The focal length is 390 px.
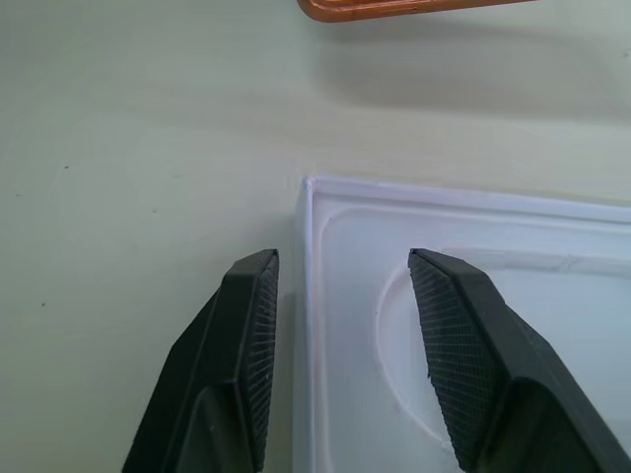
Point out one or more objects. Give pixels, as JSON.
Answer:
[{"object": "tray", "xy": [473, 246]}]

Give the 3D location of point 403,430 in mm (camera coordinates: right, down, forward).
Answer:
(24, 49, 98)

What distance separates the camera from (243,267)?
80mm

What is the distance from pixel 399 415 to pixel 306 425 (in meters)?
0.026

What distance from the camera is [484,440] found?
6.4 centimetres

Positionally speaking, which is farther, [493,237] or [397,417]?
[493,237]

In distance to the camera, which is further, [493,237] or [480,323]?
[493,237]

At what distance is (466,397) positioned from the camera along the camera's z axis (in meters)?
0.068

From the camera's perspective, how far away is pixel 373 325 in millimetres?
110

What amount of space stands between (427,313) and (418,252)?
15 millimetres

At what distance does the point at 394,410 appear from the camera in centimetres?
10.0

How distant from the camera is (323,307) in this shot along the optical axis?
0.360 ft

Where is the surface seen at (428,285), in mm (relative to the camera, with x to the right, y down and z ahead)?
(27, 11, 87)

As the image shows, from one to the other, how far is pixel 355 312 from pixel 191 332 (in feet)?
0.181

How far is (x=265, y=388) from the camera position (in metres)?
0.073

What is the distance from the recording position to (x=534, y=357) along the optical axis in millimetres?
60

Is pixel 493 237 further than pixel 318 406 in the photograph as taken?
Yes

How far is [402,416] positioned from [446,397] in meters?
0.027
